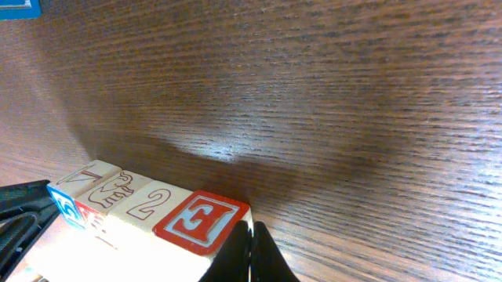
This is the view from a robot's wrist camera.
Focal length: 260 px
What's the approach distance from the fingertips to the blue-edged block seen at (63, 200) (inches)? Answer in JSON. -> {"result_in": 1.5}
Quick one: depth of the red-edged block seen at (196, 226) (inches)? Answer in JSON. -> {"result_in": 3.9}
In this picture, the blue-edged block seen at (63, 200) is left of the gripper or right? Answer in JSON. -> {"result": "left"}
